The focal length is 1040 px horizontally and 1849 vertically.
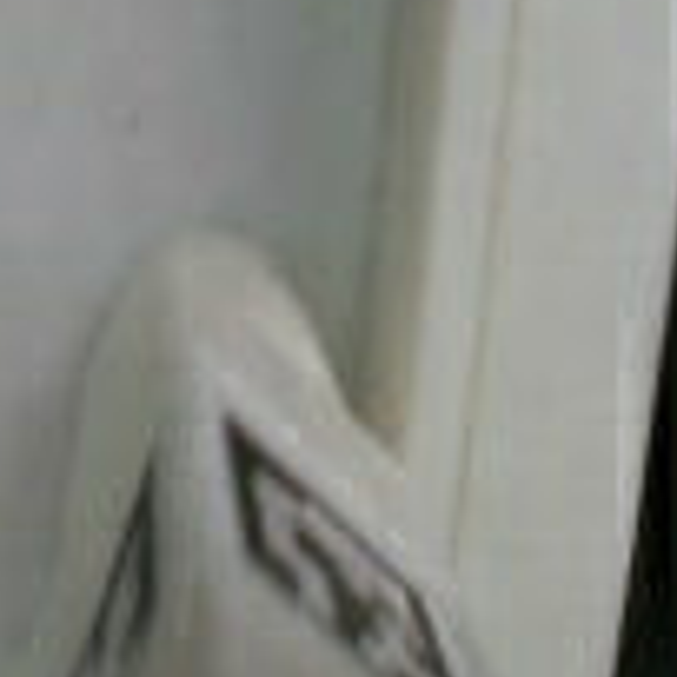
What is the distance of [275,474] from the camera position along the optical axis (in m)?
0.091

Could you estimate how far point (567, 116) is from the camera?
113mm

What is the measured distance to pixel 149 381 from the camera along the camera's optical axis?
0.103 m

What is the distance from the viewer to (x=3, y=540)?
5.28 inches

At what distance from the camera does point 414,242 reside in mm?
118

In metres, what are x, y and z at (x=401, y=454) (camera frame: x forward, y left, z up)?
(0.117, -0.007, -0.007)

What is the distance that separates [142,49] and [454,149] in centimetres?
4.1

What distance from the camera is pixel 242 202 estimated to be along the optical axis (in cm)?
13.4

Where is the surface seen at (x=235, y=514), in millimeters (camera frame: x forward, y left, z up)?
(79, 8, -8)

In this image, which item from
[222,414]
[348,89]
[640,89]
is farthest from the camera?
[348,89]

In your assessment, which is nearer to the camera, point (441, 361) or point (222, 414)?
point (222, 414)

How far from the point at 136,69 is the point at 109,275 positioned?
0.049 ft

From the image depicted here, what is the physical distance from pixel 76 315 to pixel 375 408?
0.039 meters

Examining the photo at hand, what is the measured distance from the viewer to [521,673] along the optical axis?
12.1 cm

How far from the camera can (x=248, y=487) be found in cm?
8.4

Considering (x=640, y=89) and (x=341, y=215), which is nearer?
(x=640, y=89)

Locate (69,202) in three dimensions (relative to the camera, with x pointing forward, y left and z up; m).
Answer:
(0.130, 0.034, 0.010)

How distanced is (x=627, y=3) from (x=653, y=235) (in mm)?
15

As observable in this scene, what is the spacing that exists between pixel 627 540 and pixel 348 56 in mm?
48

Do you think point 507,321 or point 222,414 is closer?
point 222,414

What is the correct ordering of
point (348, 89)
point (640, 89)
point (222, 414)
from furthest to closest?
point (348, 89), point (640, 89), point (222, 414)

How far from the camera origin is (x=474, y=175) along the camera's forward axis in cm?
11.3
